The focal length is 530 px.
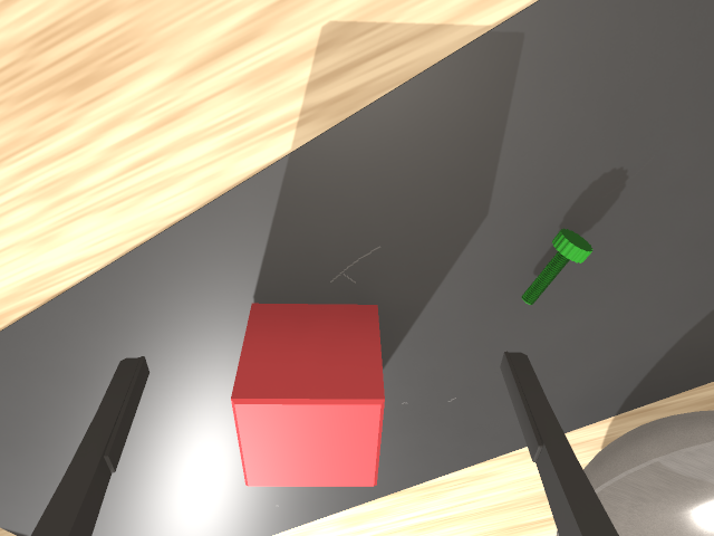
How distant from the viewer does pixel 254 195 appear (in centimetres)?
20.1

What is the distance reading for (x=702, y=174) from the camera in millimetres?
199

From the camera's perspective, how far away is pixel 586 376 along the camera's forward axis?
0.265m

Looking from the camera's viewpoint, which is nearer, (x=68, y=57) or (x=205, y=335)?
(x=68, y=57)

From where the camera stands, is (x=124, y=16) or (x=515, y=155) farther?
(x=515, y=155)

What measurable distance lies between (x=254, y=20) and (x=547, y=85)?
0.323ft

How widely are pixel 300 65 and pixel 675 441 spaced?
0.748 ft

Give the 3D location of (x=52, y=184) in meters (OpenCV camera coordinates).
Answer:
(-0.114, -0.031, 0.197)

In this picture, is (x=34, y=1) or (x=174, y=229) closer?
(x=34, y=1)

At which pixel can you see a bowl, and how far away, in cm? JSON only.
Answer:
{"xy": [661, 485], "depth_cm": 31.8}

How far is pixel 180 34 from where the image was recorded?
0.547ft

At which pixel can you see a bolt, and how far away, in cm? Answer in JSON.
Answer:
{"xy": [568, 251], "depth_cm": 20.3}

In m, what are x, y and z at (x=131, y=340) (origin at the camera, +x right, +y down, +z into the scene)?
(-0.105, 0.033, 0.244)

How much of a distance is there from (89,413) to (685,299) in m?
0.297

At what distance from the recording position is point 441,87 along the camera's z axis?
0.582ft

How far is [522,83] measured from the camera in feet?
0.581

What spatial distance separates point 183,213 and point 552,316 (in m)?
0.167

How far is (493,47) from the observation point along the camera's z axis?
0.170 metres

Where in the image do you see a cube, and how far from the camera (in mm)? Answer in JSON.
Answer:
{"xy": [310, 395], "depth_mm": 190}

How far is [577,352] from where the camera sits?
0.254 m
